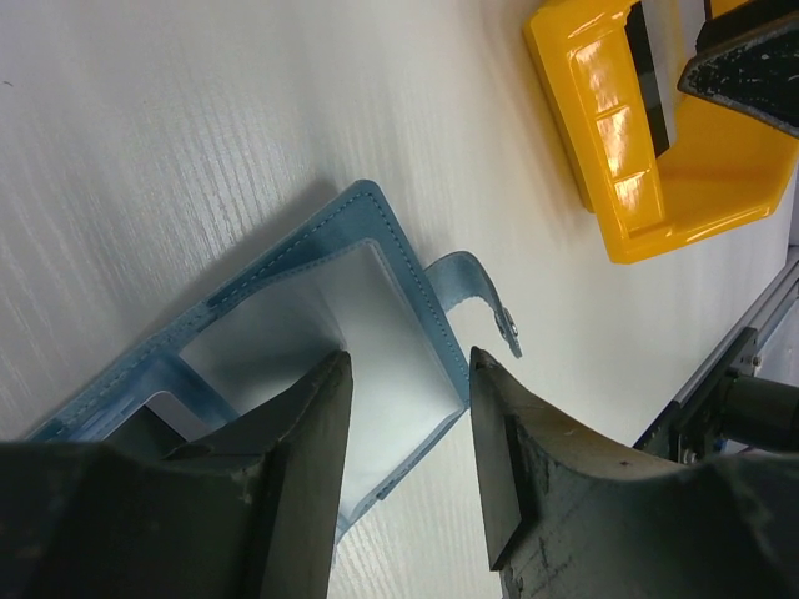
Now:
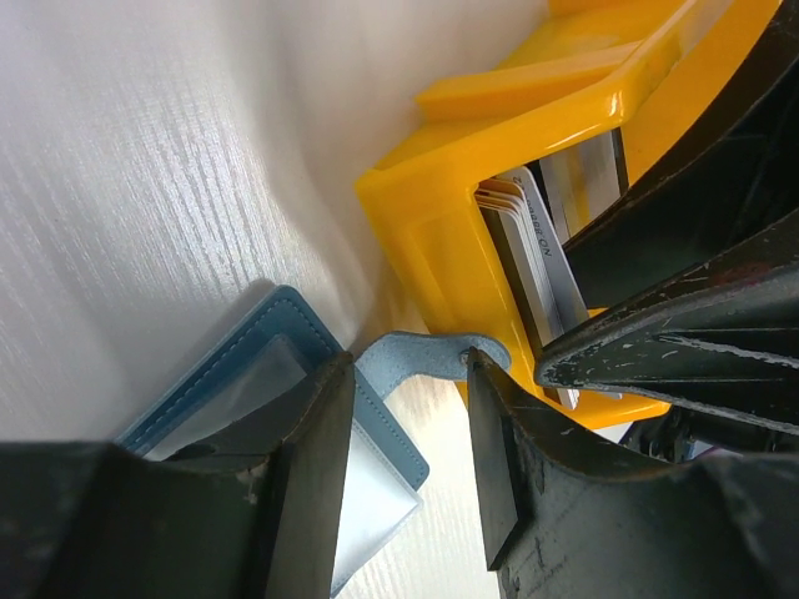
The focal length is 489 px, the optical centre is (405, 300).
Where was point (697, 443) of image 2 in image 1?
[729, 442]
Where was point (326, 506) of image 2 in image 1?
on the gripper
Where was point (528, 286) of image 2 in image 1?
moved
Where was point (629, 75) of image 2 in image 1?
out of view
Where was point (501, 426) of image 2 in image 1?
on the gripper
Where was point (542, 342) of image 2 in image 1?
moved
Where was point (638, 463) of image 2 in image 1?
on the gripper
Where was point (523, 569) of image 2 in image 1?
on the gripper
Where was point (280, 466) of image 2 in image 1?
on the gripper
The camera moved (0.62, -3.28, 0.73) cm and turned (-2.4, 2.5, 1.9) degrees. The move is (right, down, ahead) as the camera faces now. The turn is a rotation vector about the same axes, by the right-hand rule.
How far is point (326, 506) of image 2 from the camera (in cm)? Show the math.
In image 1: it moves with the camera, so can't triangulate
Estimated depth ≈ 10.3 cm
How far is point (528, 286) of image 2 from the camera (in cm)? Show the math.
In image 1: it moved, so can't triangulate
Estimated depth ≈ 14.1 cm
